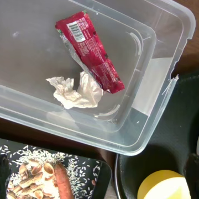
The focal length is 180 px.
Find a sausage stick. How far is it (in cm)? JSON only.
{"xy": [62, 182], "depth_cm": 30.2}
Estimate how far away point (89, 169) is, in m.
0.325
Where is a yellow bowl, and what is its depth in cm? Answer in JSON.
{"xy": [164, 187], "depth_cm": 30.1}
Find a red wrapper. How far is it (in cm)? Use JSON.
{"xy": [89, 52], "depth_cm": 26.7}
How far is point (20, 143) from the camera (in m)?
0.295
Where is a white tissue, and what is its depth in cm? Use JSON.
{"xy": [73, 99], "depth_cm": 27.1}
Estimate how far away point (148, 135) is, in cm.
22.0
